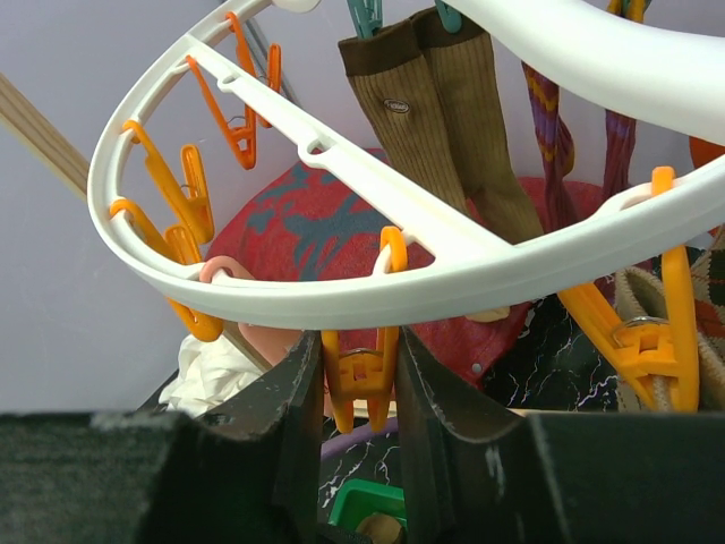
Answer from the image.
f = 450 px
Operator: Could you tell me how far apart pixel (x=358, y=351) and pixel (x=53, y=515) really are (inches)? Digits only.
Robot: 3.9
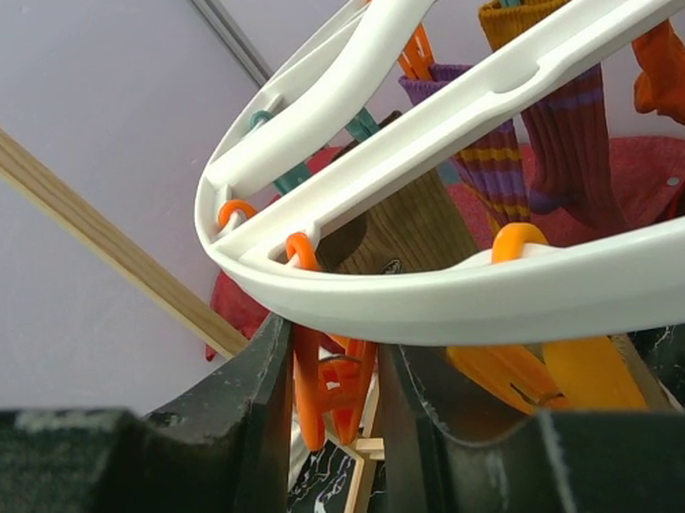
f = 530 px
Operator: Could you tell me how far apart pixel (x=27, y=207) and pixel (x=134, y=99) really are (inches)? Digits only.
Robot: 8.8
